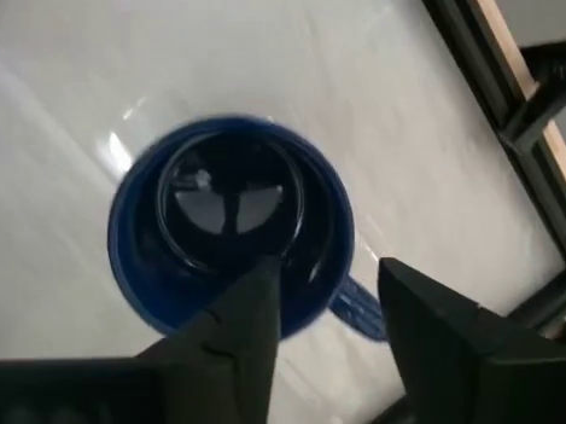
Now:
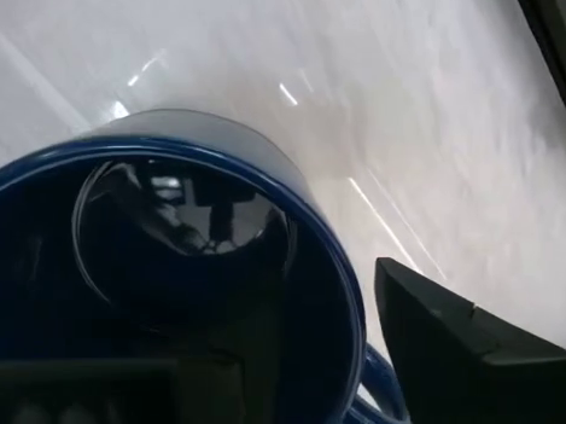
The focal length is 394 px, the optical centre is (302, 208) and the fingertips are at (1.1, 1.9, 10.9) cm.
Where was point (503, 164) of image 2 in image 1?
[448, 160]
